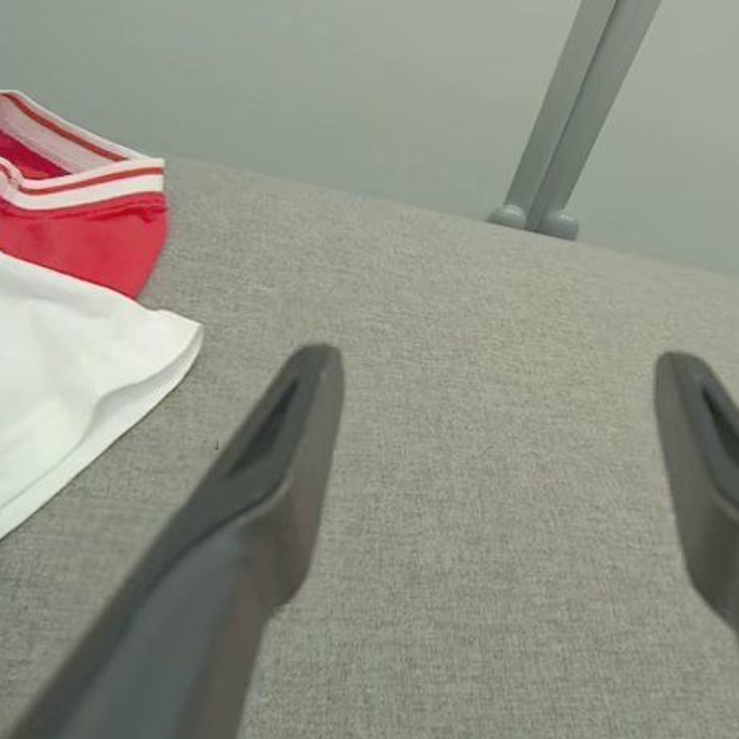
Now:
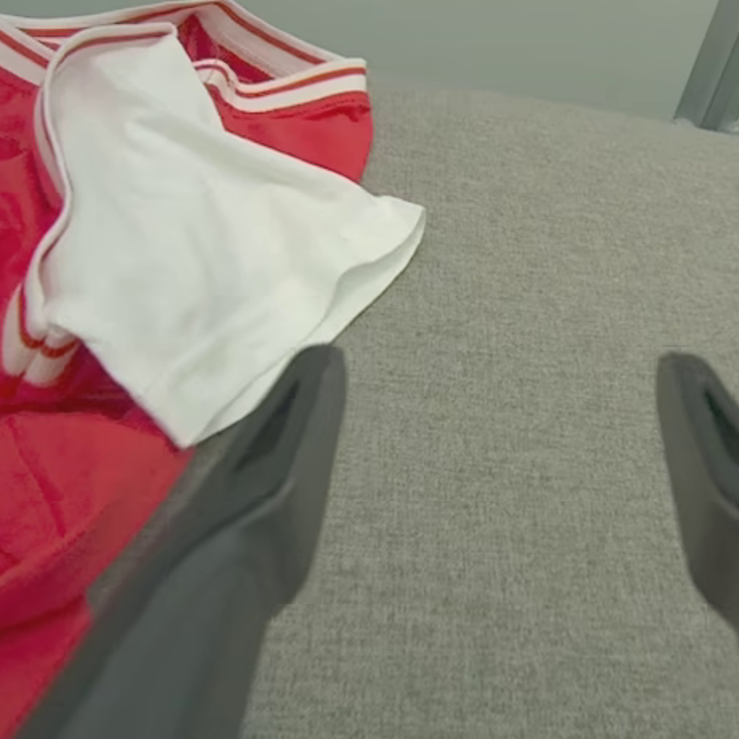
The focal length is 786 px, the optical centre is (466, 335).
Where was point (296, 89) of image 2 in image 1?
[85, 187]
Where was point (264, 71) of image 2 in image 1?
[55, 164]
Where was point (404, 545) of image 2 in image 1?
hidden
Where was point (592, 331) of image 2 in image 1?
[364, 449]
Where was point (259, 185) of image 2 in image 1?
[20, 301]
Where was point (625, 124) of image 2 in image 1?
[434, 226]
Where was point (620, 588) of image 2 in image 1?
[358, 723]
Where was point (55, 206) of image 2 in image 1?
out of view
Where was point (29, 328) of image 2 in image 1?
out of view
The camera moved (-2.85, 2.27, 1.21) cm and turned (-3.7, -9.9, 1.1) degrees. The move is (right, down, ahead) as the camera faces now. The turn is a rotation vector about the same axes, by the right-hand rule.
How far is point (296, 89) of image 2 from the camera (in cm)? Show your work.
Match in image 1: (85, 187)
Lens distortion: small
Corrected for the turn = (85, 187) rotated by (3.7, 9.9, -1.1) degrees = (234, 151)
Parallax in x = 234 - 296 = -62 px
Pixels from centre = 234 - 466 = -232 px
Depth = (focal length · move right - pixels from centre · move ahead) / parallax = (786 · (-2.85) - (-232) · 1.21) / (-62) = (-2240.1 - (-280.72)) / (-62) = -1959.38 / (-62) = 31.6 cm
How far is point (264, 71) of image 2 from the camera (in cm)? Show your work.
Match in image 1: (55, 164)
Lens distortion: small
Corrected for the turn = (55, 164) rotated by (3.7, 9.9, -1.1) degrees = (207, 130)
Parallax in y = 130 - 71 = 59 px
Pixels from centre = 130 - 335 = -205 px
Depth = (focal length · move down - pixels from centre · move ahead) / parallax = (786 · 2.27 - (-205) · 1.21) / 59 = (1784.22 - (-248.05)) / 59 = 2032.27 / 59 = 34.4 cm
